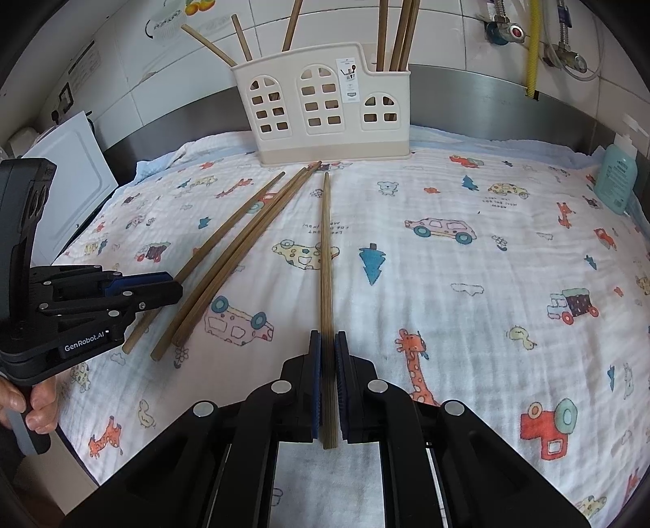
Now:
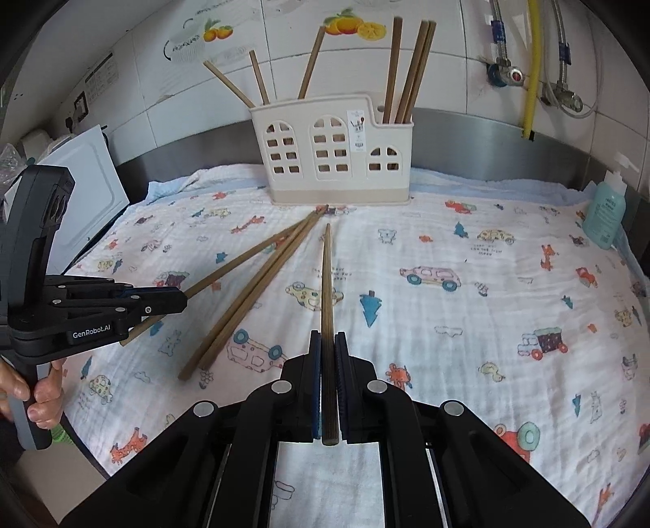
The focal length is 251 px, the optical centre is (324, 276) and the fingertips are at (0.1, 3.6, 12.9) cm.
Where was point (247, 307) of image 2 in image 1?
[228, 271]
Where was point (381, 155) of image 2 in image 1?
[376, 105]
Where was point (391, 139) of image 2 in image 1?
[386, 87]
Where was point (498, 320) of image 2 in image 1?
[521, 276]
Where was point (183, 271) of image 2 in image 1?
[165, 241]
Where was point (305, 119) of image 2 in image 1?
[291, 71]
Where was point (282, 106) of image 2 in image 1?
[266, 60]
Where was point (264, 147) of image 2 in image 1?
[249, 105]
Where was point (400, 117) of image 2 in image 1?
[395, 65]
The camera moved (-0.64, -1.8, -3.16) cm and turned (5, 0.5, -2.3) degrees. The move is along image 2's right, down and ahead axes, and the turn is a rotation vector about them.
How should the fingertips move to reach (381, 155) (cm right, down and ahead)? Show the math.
In image 1: (376, 105)
Lens distortion: too large to triangulate
Estimated depth ≈ 26.1 cm
Right of the camera ≈ 6.6 cm
Down from the camera ≈ -14.0 cm
Offset = (right, down, depth) - fingertips = (6.6, -14.0, 26.1) - (0.1, 3.6, 12.9) = (6.5, -17.6, 13.2) cm
Between the fingers? no
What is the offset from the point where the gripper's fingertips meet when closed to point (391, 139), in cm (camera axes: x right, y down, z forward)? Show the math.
In image 1: (386, 87)
Lens distortion: too large to triangulate
Estimated depth ≈ 24.5 cm
Right of the camera ≈ 7.6 cm
Down from the camera ≈ -15.5 cm
Offset = (right, down, depth) - fingertips = (7.6, -15.5, 24.5) - (0.1, 3.6, 12.9) = (7.5, -19.1, 11.6) cm
Between the fingers? no
